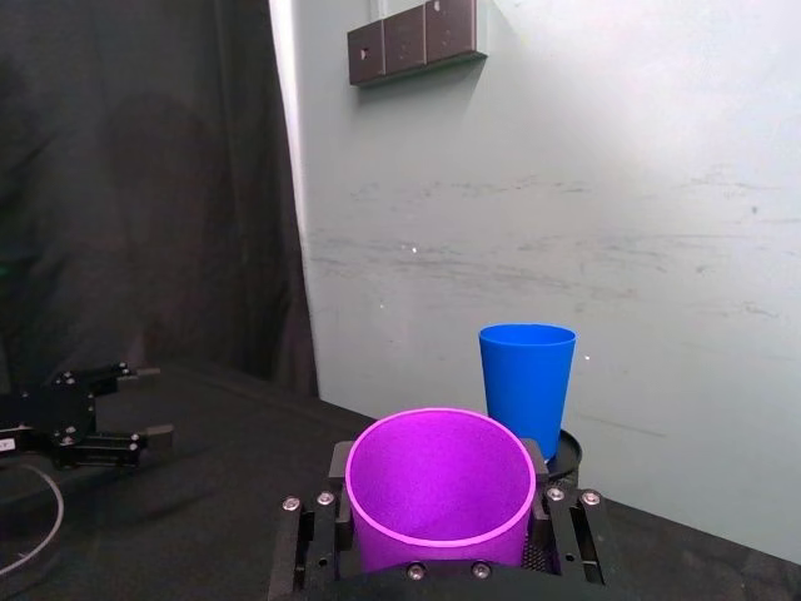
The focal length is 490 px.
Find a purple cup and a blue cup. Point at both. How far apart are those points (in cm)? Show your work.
Purple cup: pixel (441, 481), depth ≈ 16.7 cm
Blue cup: pixel (527, 357), depth ≈ 30.0 cm
Difference across the image ≈ 6.9 cm
Depth difference = 30.0 - 16.7 = 13.3 cm
Distance = √(difference across the image² + depth difference²) = √(6.9² + 13.3²) = 15.0 cm
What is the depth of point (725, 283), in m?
0.58
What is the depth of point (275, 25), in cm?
96.2
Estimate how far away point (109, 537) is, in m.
0.40
